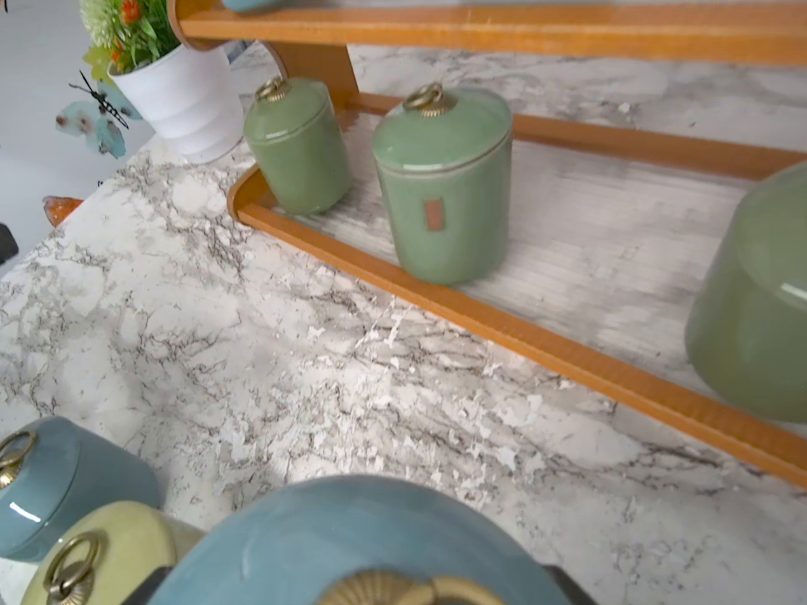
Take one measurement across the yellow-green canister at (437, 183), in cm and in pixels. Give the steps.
True size ≈ 7.4 cm
Opposite edges: (379, 182), (510, 185)
Size in the image = √((510 - 379)² + (185 - 182)²) = 131 px
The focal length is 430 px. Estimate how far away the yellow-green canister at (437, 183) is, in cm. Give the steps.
Distance from the camera = focal length · true size / size in the image = 430 · 7.4 / 131 = 24.3 cm
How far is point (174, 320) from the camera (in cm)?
39.4
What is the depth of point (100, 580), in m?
0.17
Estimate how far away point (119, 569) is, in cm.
17.5
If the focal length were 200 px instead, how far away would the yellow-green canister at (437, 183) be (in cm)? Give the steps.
Distance from the camera = focal length · true size / size in the image = 200 · 7.4 / 131 = 11.3 cm
